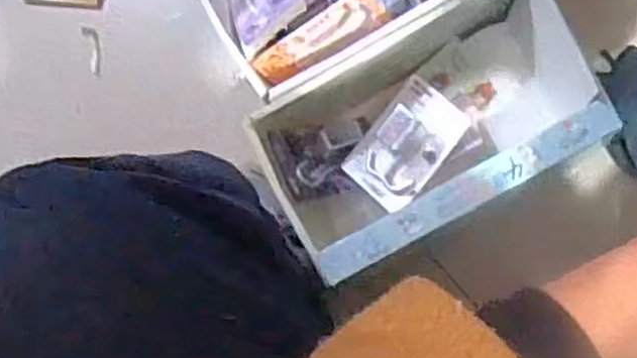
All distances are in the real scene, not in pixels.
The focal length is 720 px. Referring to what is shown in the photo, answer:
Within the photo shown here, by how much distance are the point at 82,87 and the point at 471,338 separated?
72.6cm

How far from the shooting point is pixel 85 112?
36.50 inches

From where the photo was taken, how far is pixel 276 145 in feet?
2.591

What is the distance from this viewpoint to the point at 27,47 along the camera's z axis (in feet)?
3.137

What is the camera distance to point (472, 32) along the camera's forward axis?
79.0 centimetres

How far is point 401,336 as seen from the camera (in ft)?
1.049

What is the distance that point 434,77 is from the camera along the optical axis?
0.809m

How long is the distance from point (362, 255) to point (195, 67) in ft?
1.079

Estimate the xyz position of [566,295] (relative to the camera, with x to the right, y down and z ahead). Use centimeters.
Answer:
(11.4, 5.3, 31.5)

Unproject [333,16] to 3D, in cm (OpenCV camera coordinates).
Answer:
(2.1, -16.6, 78.0)

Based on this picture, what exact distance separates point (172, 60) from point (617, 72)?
1.641ft

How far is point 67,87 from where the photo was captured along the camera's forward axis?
3.067 feet

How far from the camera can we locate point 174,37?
0.889m

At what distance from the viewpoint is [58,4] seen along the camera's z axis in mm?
953

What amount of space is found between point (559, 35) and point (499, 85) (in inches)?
3.81

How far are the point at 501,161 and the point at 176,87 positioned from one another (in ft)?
1.326

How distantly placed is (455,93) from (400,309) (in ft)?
1.640

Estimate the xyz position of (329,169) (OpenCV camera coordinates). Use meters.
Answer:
(0.016, -0.009, 0.783)

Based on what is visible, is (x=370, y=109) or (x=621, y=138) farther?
(x=370, y=109)
